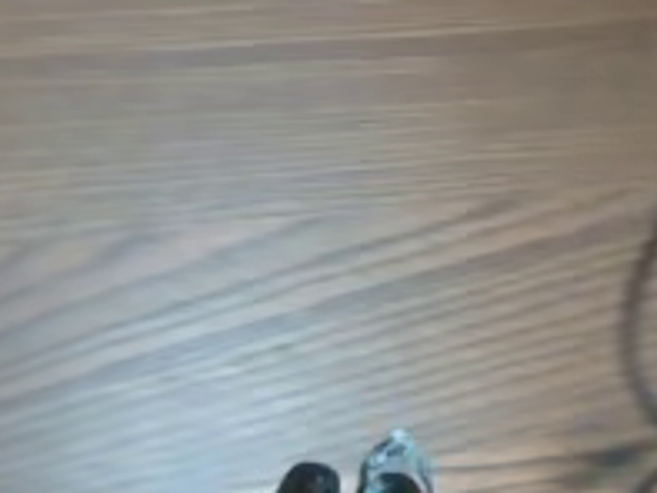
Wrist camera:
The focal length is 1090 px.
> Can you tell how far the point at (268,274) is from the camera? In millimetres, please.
512 mm
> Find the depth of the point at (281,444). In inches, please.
19.3 in
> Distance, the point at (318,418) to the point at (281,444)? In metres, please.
0.021 m
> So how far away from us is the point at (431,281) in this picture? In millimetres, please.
533 mm
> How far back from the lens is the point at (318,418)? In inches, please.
19.6 in
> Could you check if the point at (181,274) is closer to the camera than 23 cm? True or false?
false
